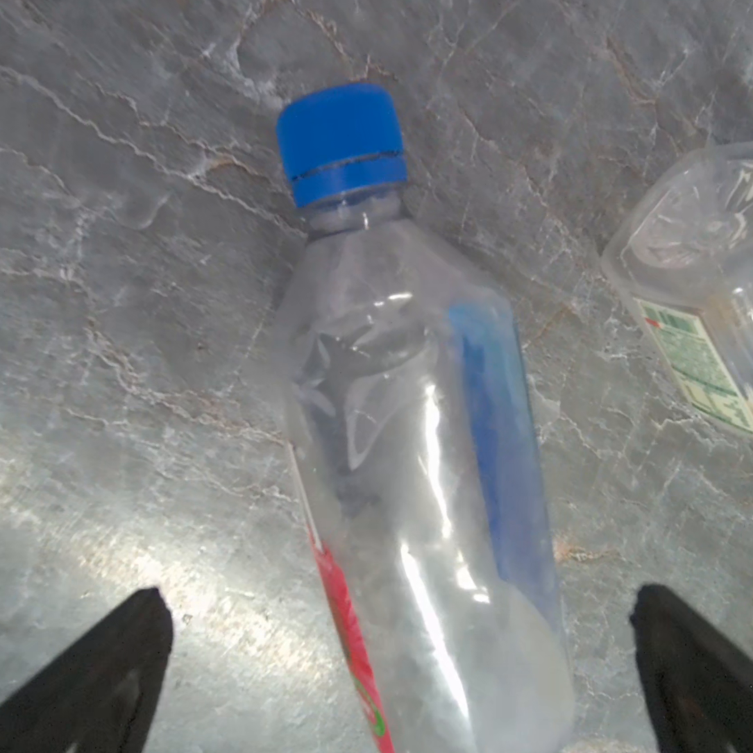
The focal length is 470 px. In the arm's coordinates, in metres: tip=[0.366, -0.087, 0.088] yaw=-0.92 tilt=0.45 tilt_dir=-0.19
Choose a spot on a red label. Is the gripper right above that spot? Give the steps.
Red label: pixel (334, 578)
Going straight down, the gripper lands at: (359, 567)
Offset right in the picture ≈ -0.004 m
Offset up in the picture ≈ -0.007 m
Picture right, in the arm's axes = (cos(yaw), sin(yaw)) = (cos(-0.92), sin(-0.92)) = (0.606, -0.796)
Picture up, in the arm's axes = (-sin(yaw), cos(yaw)) = (0.796, 0.606)
Move = offset right × picture right + offset up × picture up = -0.004 × (0.606, -0.796) + (-0.007) × (0.796, 0.606) = (-0.008, -0.001) m
Target = tip + move = (0.366, -0.087) + (-0.008, -0.001) = (0.358, -0.088) m
Length of the move = √((-0.008)² + (-0.001)²) = 0.008 m
Lined up (within 0.02 m)? 0.008 < 0.02, so yes
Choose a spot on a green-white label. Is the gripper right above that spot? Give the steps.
Green-white label: pixel (681, 335)
Going straight down, the gripper lands at: (359, 567)
Offset right in the picture ≈ 0.121 m
Offset up in the picture ≈ 0.044 m
Picture right, in the arm's axes = (cos(yaw), sin(yaw)) = (cos(-0.92), sin(-0.92)) = (0.606, -0.796)
Picture up, in the arm's axes = (-sin(yaw), cos(yaw)) = (0.796, 0.606)
Move = offset right × picture right + offset up × picture up = 0.121 × (0.606, -0.796) + 0.044 × (0.796, 0.606) = (0.108, -0.070) m
Target = tip + move = (0.366, -0.087) + (0.108, -0.070) = (0.474, -0.157) m
Length of the move = √(0.108² + (-0.070)²) = 0.129 m
Lined up (within 0.02 m)? 0.129 ≥ 0.02, so no
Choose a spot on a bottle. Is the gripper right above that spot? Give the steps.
Bottle: pixel (403, 379)
Going straight down, the gripper lands at: (359, 567)
Offset right in the picture ≈ 0.010 m
Offset up in the picture ≈ 0.043 m
Picture right, in the arm's axes = (cos(yaw), sin(yaw)) = (cos(-0.92), sin(-0.92)) = (0.606, -0.796)
Picture up, in the arm's axes = (-sin(yaw), cos(yaw)) = (0.796, 0.606)
Move = offset right × picture right + offset up × picture up = 0.010 × (0.606, -0.796) + 0.043 × (0.796, 0.606) = (0.040, 0.018) m
Target = tip + move = (0.366, -0.087) + (0.040, 0.018) = (0.406, -0.069) m
Length of the move = √(0.040² + 0.018²) = 0.044 m
Lined up (within 0.02 m)? 0.044 ≥ 0.02, so no
